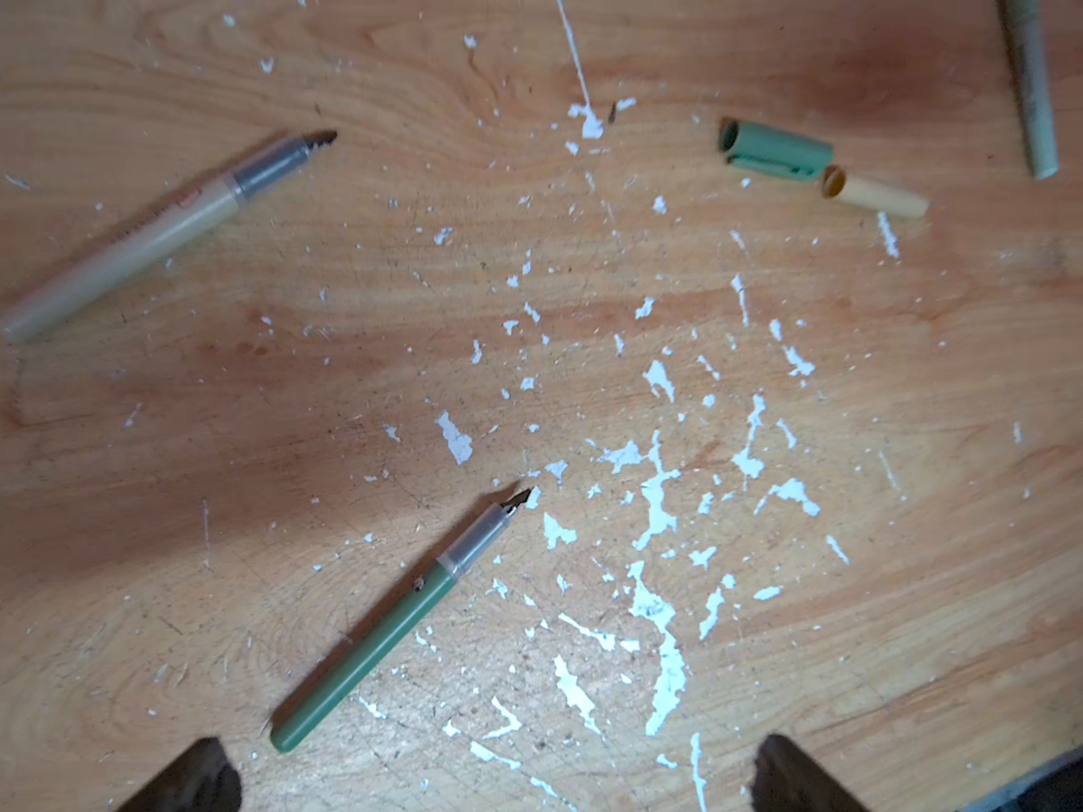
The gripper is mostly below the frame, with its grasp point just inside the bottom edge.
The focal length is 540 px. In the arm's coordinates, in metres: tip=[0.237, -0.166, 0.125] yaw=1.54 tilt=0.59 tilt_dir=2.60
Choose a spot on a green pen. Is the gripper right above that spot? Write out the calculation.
Green pen: at (390, 629)
Where the gripper would land: (394, 622)
Error right in the image ≈ -0.002 m
Error up in the image ≈ -0.003 m
Image right, in the arm's axes = (cos(yaw), sin(yaw)) = (cos(1.54), sin(1.54)) = (0.031, 1.000)
Image up, in the arm's axes = (-sin(yaw), cos(yaw)) = (-1.000, 0.031)
Move = error right × image right + error up × image up = -0.002 × (0.031, 1.000) + (-0.003) × (-1.000, 0.031) = (0.003, -0.002) m
New position = tip + move = (0.237, -0.166) + (0.003, -0.002) = (0.240, -0.168) m
Length of the move = √(0.003² + (-0.002)²) = 0.004 m
Lined up (within 0.02 m)? 0.004 < 0.02, so yes
